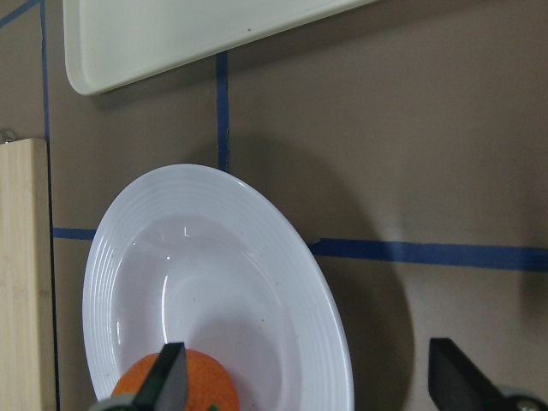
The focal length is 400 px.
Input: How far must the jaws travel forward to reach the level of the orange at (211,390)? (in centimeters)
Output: 5.6 cm.
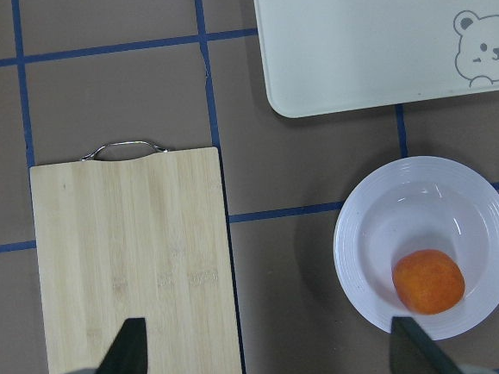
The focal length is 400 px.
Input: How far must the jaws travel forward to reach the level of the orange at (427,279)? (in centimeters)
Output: 28.2 cm.
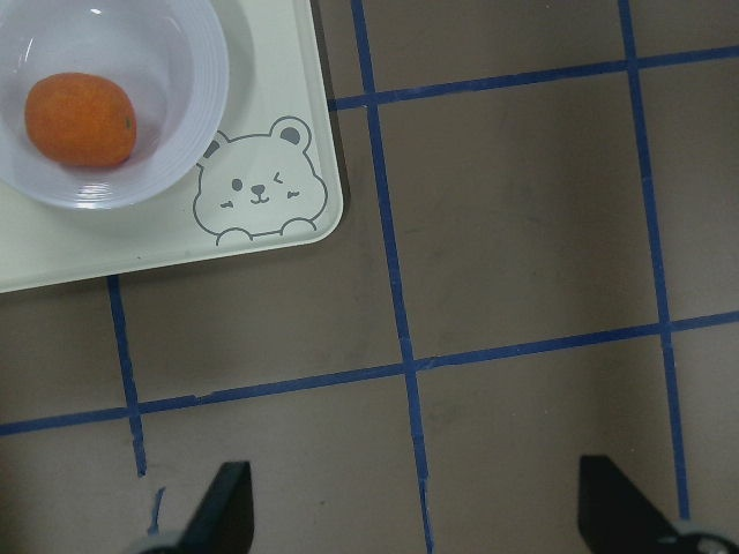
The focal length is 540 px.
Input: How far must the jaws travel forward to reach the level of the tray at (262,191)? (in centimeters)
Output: 31.9 cm.
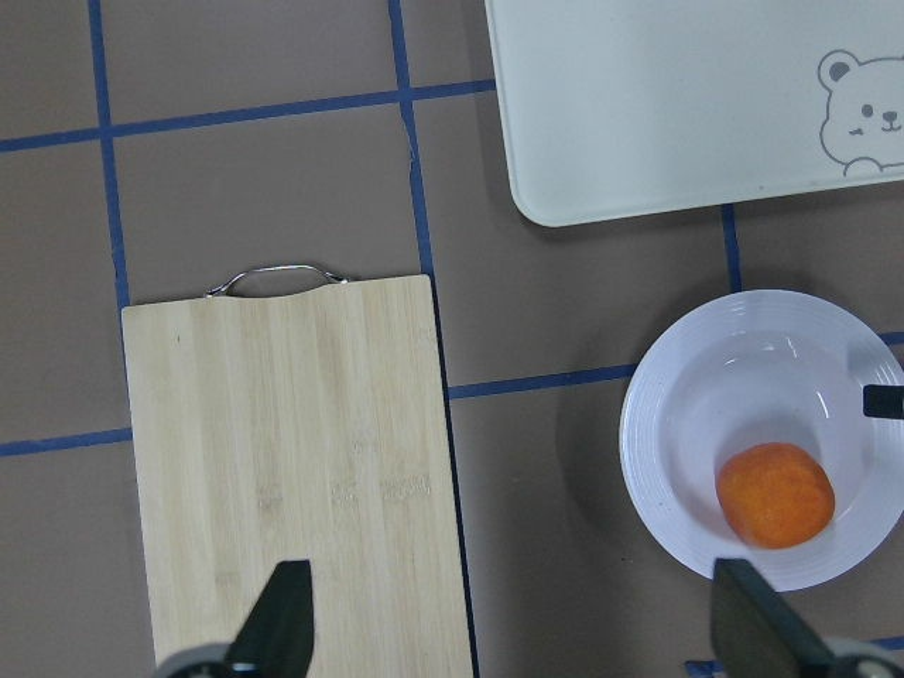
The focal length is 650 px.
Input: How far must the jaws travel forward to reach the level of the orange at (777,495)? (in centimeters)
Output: 28.1 cm.
